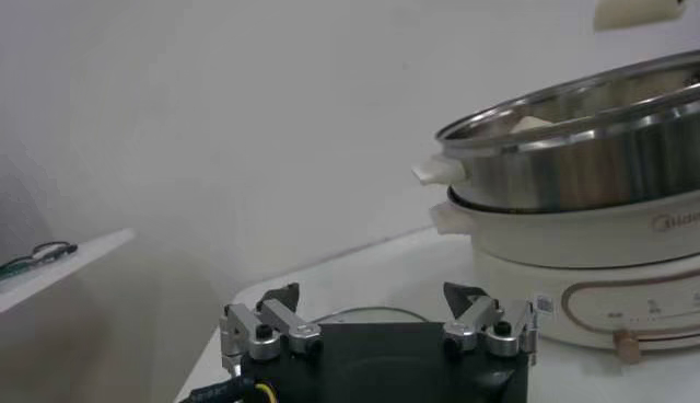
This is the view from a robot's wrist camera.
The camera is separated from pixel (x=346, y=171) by 72 centimeters.
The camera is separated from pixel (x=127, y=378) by 82 centimeters.
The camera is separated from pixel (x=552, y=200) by 29 centimeters.
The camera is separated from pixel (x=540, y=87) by 70 centimeters.
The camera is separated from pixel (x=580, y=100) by 48 centimeters.
